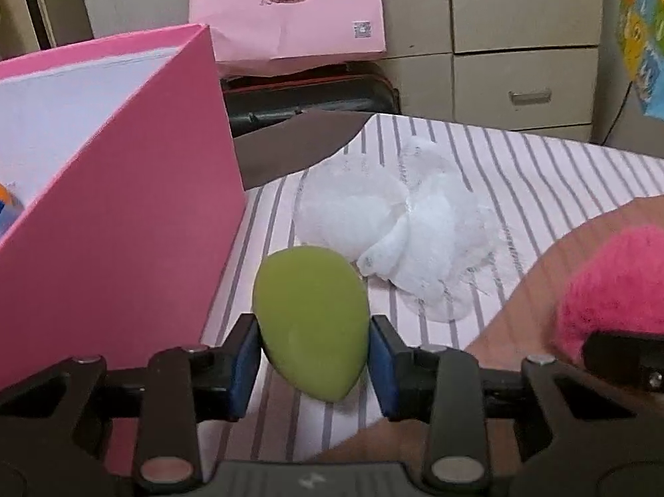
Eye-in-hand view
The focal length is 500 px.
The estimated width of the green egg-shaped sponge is 3.3 cm.
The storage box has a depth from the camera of 14.5 cm.
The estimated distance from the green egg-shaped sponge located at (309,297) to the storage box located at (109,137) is 7.9 cm.
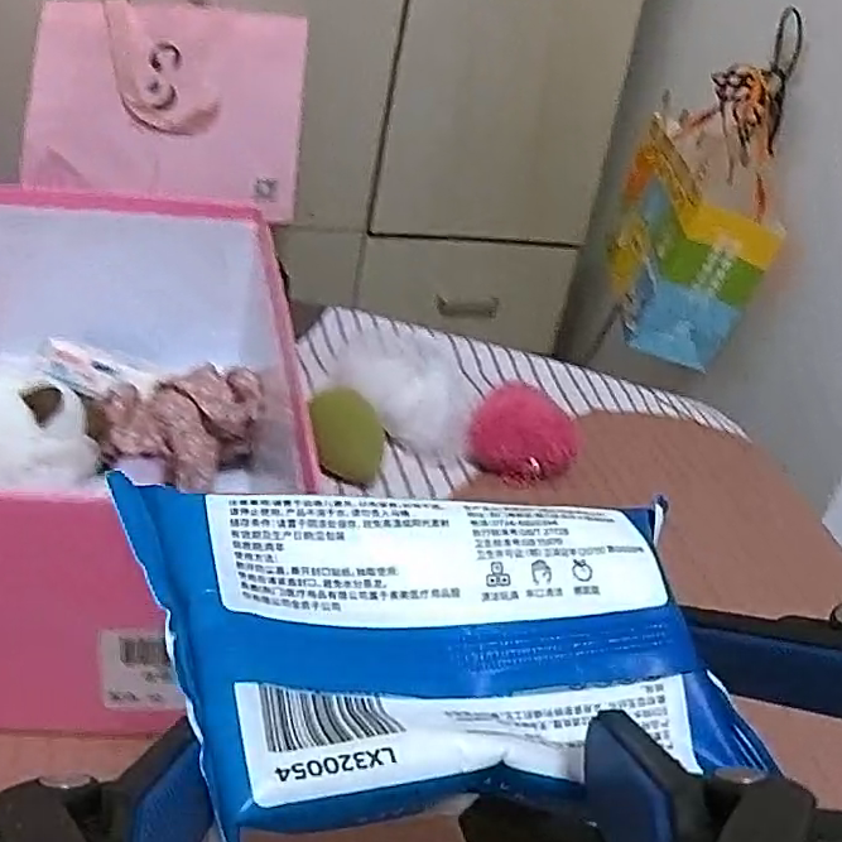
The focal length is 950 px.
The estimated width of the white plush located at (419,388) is 7.9 cm.
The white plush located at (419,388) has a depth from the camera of 52.0 cm.
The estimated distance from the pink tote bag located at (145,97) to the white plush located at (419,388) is 66.1 cm.
